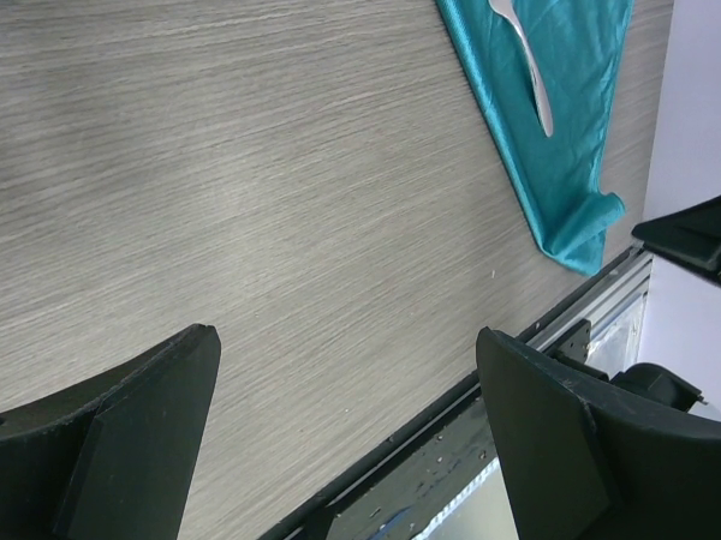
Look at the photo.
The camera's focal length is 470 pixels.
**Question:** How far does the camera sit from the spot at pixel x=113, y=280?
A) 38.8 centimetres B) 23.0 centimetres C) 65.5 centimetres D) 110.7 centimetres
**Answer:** B) 23.0 centimetres

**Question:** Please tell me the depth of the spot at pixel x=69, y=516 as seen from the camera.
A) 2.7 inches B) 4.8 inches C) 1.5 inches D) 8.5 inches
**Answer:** A) 2.7 inches

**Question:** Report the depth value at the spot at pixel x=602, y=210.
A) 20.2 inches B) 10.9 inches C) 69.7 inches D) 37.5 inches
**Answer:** A) 20.2 inches

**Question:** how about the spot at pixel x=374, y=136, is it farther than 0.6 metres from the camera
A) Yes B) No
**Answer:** B) No

